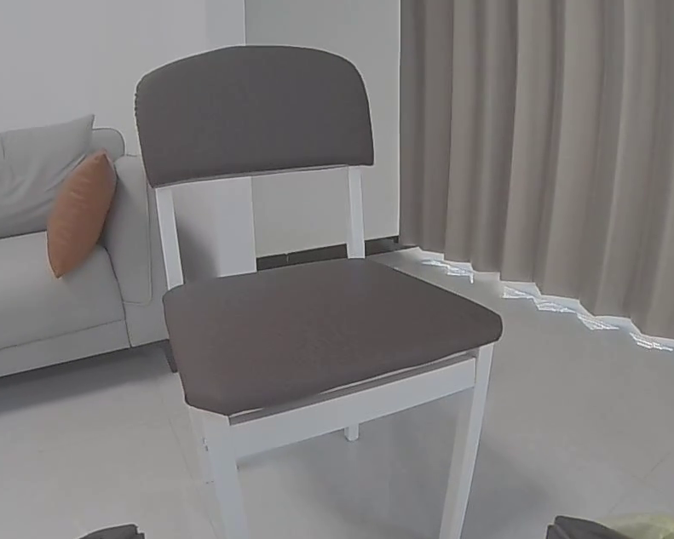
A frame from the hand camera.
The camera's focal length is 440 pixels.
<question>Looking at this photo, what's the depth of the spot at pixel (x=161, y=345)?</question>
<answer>142.7 centimeters.</answer>
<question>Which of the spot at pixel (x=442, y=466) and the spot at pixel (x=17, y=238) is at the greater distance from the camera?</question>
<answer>The spot at pixel (x=17, y=238).</answer>
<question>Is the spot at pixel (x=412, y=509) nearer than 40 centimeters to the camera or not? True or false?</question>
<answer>False.</answer>
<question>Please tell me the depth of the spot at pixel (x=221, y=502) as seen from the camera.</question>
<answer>42.6 centimeters.</answer>
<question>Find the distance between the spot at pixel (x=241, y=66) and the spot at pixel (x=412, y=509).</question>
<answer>83.4 centimeters.</answer>
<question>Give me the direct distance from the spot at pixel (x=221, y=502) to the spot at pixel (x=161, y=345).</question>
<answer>110.8 centimeters.</answer>
